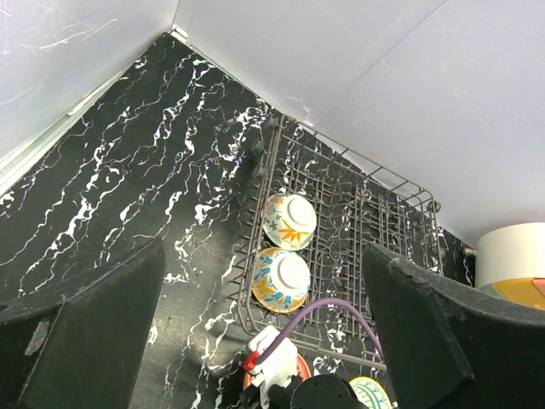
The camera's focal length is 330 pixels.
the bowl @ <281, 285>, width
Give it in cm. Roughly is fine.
About 10 centimetres across.
